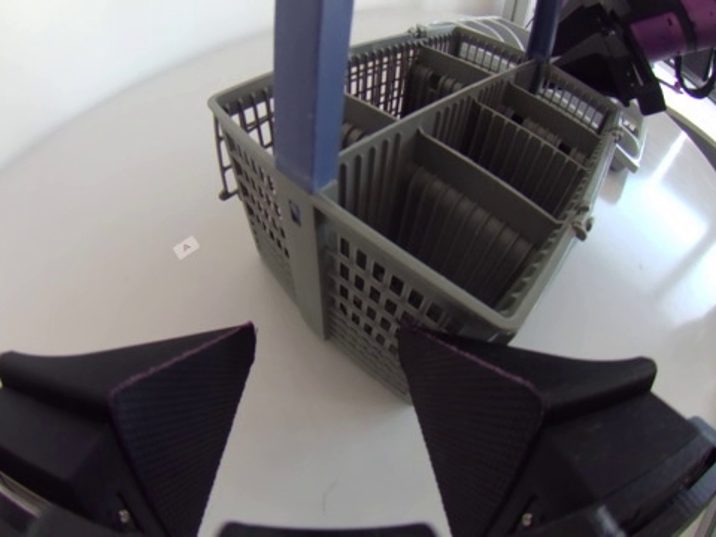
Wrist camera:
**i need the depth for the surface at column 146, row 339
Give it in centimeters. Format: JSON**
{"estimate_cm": 18.4}

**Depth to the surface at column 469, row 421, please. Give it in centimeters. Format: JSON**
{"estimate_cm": 6.6}

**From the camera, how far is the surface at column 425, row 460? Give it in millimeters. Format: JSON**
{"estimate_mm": 159}

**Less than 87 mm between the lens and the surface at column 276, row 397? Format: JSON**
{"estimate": false}

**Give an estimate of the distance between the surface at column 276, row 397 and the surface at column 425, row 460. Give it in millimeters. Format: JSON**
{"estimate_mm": 89}

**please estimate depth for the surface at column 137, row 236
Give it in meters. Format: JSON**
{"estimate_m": 0.228}

